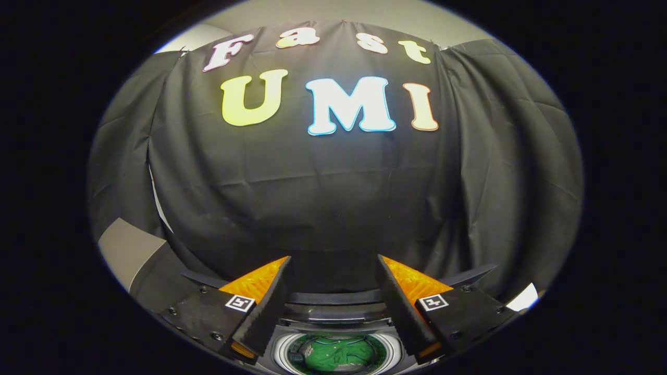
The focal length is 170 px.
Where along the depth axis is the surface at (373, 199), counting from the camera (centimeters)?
72.6
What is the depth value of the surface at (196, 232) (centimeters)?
65.9
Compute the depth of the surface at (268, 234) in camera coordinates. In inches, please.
29.1
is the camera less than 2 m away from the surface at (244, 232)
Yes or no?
yes
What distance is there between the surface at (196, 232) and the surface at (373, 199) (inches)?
37.2
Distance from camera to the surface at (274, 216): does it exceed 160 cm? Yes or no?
no
